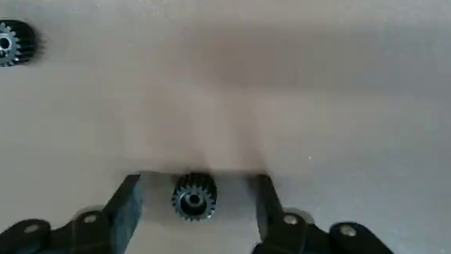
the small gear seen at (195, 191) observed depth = 14.4 cm
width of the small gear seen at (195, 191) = 2.1 cm
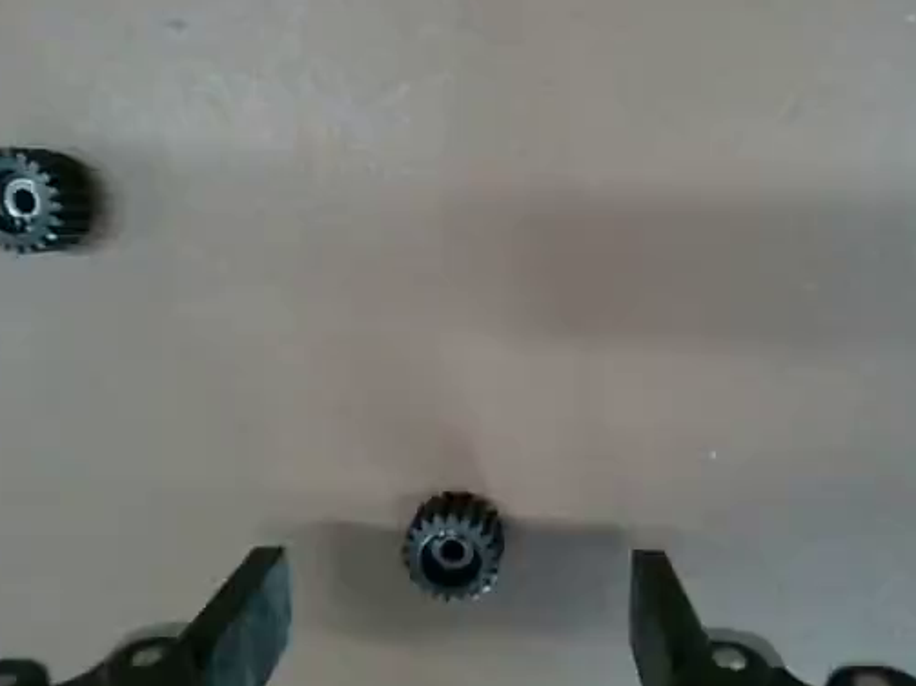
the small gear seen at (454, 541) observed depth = 15.5 cm
